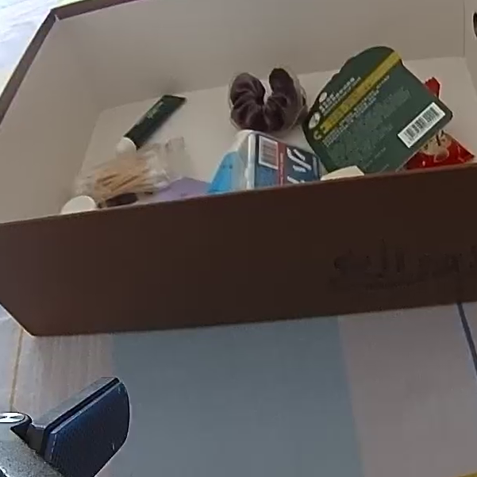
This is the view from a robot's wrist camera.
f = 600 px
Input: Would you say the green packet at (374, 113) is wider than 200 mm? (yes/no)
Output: No.
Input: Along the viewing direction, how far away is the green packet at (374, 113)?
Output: About 40 cm.
